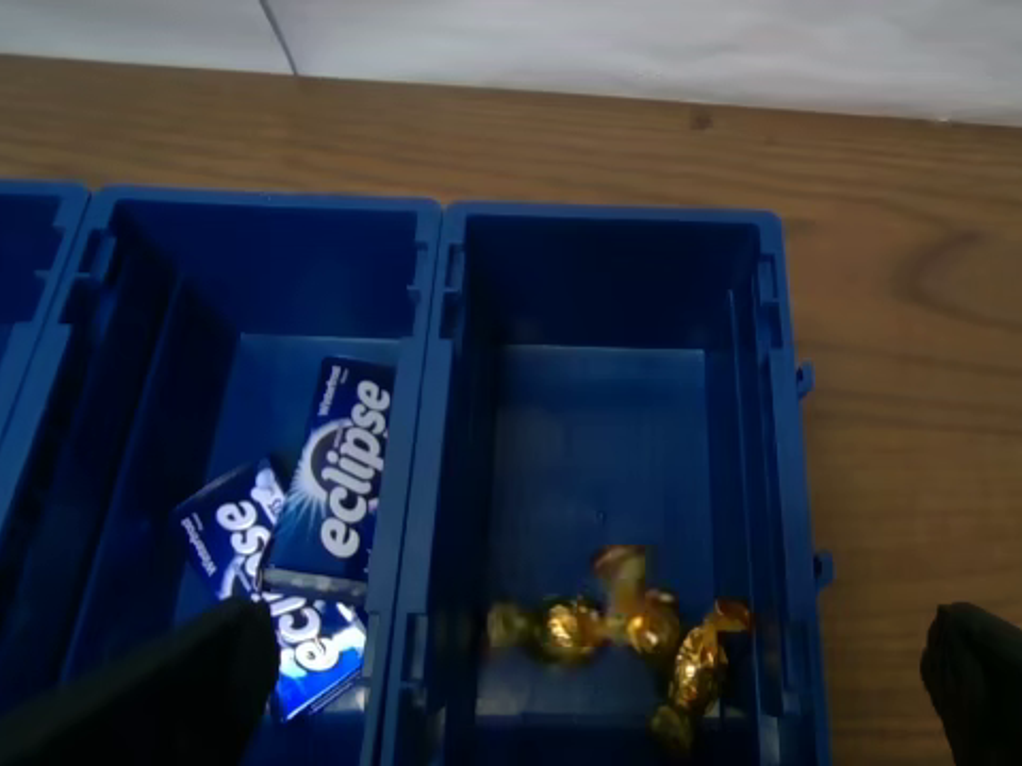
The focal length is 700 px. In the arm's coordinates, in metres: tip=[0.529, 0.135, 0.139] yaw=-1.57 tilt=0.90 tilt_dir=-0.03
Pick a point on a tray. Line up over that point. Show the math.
Tray: at (443, 428)
Going straight down, the gripper lands at: (588, 649)
Gap right in the image ≈ -0.040 m
Gap up in the image ≈ 0.049 m
Image right, in the arm's axes = (cos(yaw), sin(yaw)) = (cos(-1.57), sin(-1.57)) = (0.001, -1.000)
Image up, in the arm's axes = (-sin(yaw), cos(yaw)) = (1.000, 0.001)
Move = gap right × image right + gap up × image up = -0.040 × (0.001, -1.000) + 0.049 × (1.000, 0.001) = (0.049, 0.040) m
New position = tip + move = (0.529, 0.135) + (0.049, 0.040) = (0.578, 0.175) m
Length of the move = √(0.049² + 0.040²) = 0.063 m
Already lined up (within 0.02 m)? 0.063 ≥ 0.02, so no
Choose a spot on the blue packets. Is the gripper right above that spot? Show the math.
Blue packets: at (318, 535)
Going straight down, the gripper lands at: (588, 649)
Gap right in the image ≈ -0.080 m
Gap up in the image ≈ 0.027 m
Image right, in the arm's axes = (cos(yaw), sin(yaw)) = (cos(-1.57), sin(-1.57)) = (0.001, -1.000)
Image up, in the arm's axes = (-sin(yaw), cos(yaw)) = (1.000, 0.001)
Move = gap right × image right + gap up × image up = -0.080 × (0.001, -1.000) + 0.027 × (1.000, 0.001) = (0.027, 0.080) m
New position = tip + move = (0.529, 0.135) + (0.027, 0.080) = (0.556, 0.215) m
Length of the move = √(0.027² + 0.080²) = 0.084 m
Lined up (within 0.02 m)? 0.084 ≥ 0.02, so no
